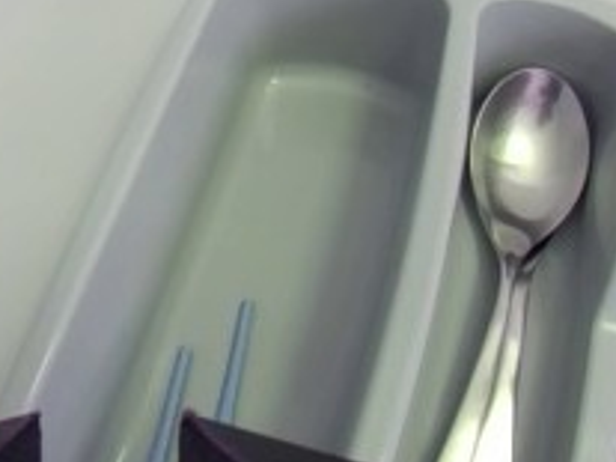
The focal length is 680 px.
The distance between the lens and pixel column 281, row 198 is 0.235 m.
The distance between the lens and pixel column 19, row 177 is 0.245 m.
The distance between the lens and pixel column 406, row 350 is 0.154 m.
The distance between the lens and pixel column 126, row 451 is 0.190 m.
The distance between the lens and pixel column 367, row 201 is 0.234 m.
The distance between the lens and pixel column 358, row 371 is 0.201 m.
